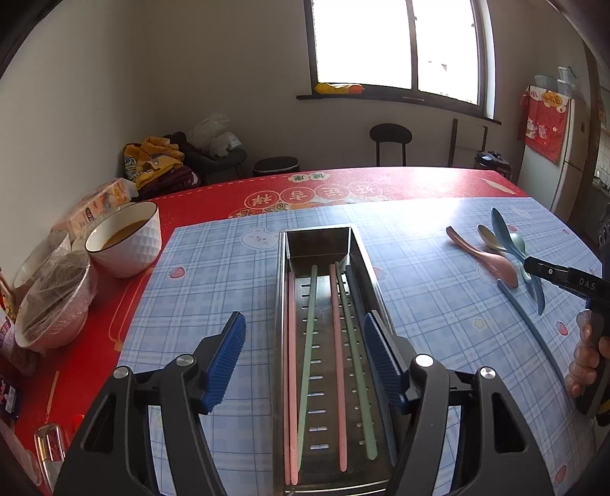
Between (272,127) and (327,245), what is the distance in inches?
41.26

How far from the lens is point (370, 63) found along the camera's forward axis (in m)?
1.027

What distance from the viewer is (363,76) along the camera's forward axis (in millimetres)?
1080

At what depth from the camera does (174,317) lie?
0.240 m

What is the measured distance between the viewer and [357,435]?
0.451 feet

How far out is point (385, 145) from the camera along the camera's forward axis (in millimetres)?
1187

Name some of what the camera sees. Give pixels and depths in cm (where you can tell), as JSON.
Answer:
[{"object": "plastic-covered bowl", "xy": [53, 301]}, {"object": "dark blue chopstick", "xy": [355, 288], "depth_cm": 25.7}, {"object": "snack box", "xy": [99, 206]}, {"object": "long steel tray", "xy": [281, 275], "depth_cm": 23.0}, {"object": "black stool", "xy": [390, 137], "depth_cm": 112.0}]

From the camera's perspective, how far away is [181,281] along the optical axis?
11.30 inches

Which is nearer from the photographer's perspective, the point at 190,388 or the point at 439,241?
the point at 190,388

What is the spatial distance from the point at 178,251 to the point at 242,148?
0.978 metres

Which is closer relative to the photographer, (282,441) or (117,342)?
(282,441)

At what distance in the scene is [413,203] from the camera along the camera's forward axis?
0.414 meters

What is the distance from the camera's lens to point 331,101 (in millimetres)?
1053

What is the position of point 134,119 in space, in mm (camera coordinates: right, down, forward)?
(-758, -601, 718)

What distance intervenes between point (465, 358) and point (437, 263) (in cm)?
14.2

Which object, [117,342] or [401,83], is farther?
[401,83]

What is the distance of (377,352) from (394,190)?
0.449 meters

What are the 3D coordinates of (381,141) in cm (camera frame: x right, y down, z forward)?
(43.5, -62.2, 114.4)
